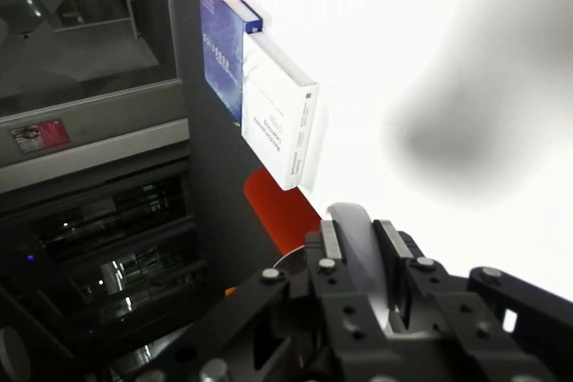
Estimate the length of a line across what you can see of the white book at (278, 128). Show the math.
Real span: about 24.9 cm
Opposite edges: (278, 183), (280, 49)
Apparent span = sqrt((280 - 278)^2 + (183 - 49)^2) = 134 px
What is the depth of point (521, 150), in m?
0.351
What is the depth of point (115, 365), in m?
5.697
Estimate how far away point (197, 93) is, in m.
3.459
